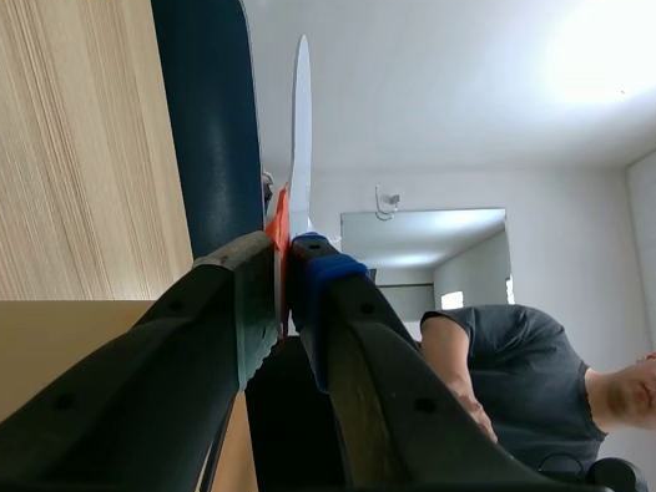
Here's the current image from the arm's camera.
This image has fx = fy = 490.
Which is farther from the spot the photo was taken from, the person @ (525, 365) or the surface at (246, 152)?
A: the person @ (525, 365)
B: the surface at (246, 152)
A
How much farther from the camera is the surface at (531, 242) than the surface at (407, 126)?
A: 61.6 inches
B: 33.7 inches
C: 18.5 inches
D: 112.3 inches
C
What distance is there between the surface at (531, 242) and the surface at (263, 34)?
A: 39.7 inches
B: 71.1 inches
B
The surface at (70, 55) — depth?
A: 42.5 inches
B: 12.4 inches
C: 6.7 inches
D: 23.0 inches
B
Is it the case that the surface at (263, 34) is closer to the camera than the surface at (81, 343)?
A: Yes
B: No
B
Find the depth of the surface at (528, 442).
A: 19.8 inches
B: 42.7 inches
B
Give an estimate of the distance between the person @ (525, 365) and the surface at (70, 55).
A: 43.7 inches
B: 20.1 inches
A
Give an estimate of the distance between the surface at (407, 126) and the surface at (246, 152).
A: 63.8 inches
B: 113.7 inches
A
